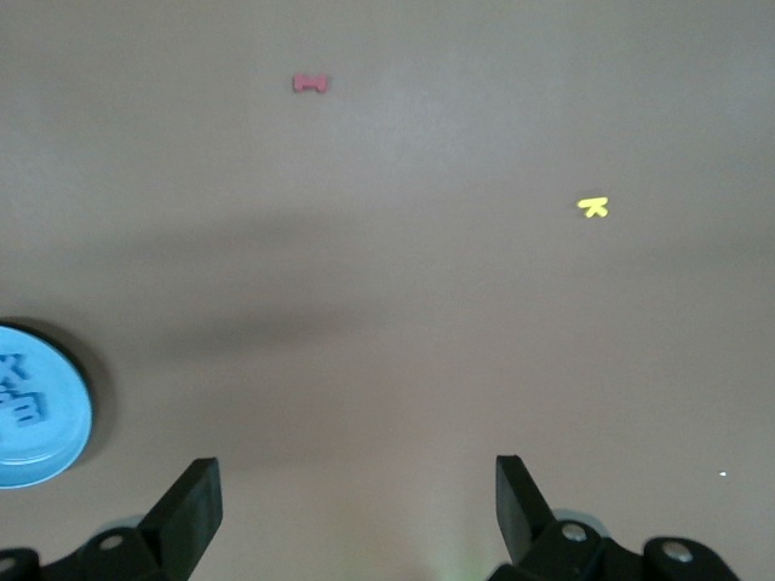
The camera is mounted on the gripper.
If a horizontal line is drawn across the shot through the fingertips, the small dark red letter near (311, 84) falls above it.
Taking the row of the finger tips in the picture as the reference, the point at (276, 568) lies below it.
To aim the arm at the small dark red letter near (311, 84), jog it 6.6 cm left and 23.4 cm up.
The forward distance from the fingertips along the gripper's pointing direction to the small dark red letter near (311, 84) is 34.2 cm.
